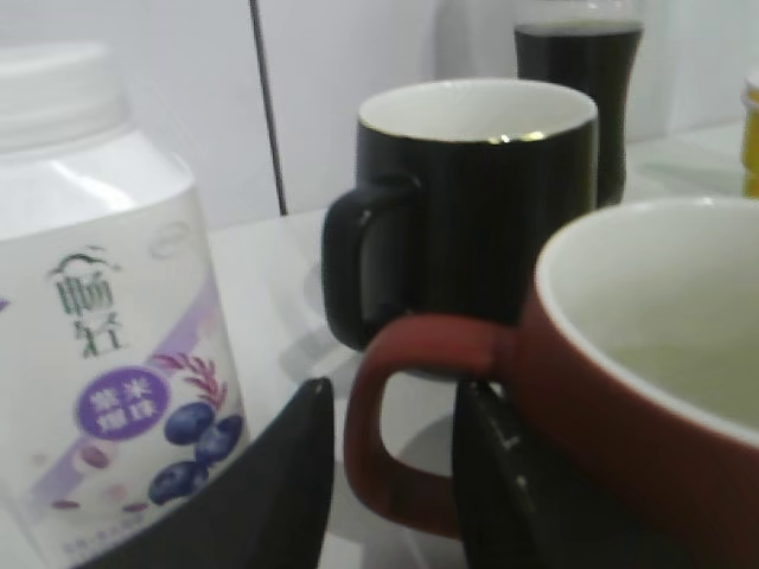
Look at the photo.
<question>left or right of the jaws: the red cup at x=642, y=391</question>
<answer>right</answer>
